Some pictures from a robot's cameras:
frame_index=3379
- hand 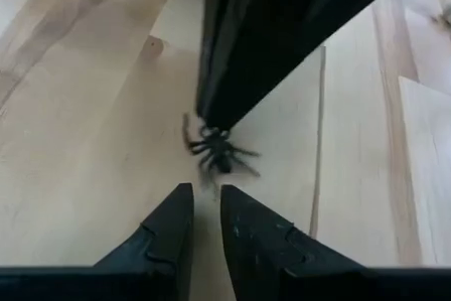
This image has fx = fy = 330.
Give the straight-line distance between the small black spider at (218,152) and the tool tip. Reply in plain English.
The small black spider at (218,152) is located 21 millimeters from the end effector's fingertips.
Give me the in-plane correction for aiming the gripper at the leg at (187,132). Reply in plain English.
The alignment correction needed for the leg at (187,132) in the gripper's frame is 6 millimeters left and 15 millimeters up.
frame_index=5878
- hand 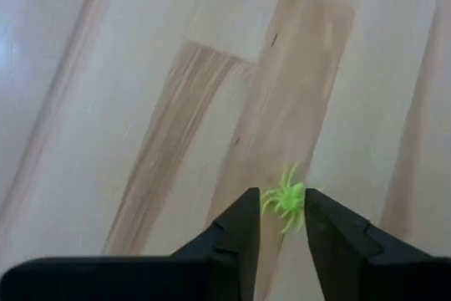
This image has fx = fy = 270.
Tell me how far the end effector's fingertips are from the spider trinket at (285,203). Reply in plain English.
The distance from the fingertips to the spider trinket at (285,203) is 32 millimeters.
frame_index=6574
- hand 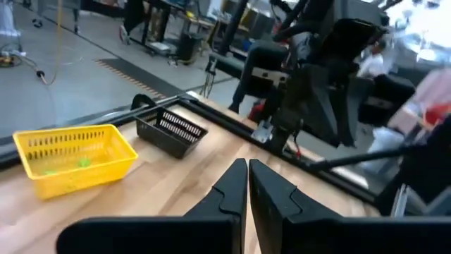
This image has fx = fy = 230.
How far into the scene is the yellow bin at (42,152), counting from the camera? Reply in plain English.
Measured from the camera, the yellow bin at (42,152) is 386 millimeters away.
